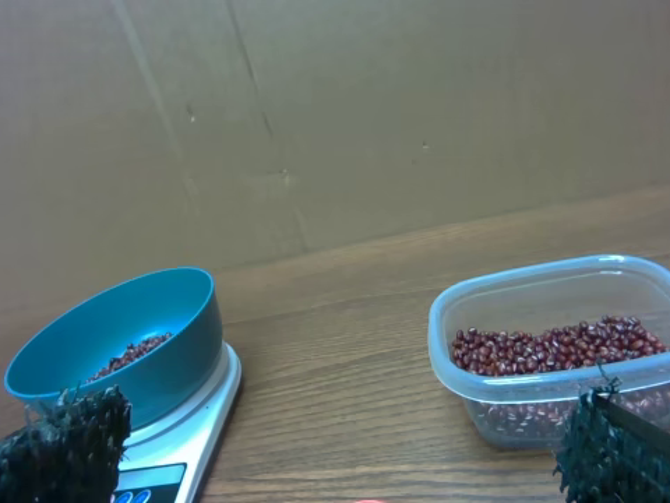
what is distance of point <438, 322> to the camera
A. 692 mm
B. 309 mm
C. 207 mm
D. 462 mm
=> B
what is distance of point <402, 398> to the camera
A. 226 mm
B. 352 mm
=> B
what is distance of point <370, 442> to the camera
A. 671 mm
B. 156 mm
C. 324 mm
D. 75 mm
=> C
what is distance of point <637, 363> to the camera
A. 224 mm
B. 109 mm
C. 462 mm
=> A
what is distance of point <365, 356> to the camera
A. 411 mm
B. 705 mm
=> A
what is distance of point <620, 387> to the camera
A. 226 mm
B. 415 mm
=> A
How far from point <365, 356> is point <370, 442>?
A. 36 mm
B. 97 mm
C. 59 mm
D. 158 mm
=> B
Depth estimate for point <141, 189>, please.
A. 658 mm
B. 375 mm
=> A
